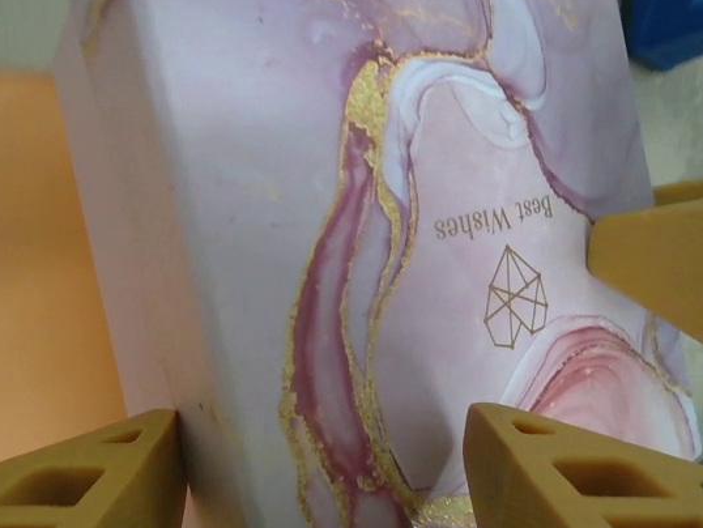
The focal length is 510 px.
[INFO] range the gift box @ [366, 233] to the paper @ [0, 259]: 0.13 m
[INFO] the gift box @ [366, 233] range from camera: 0.09 m
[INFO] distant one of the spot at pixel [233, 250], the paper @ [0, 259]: the paper @ [0, 259]
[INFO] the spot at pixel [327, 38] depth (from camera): 0.08 m
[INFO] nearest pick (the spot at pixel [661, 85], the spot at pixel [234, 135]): the spot at pixel [234, 135]
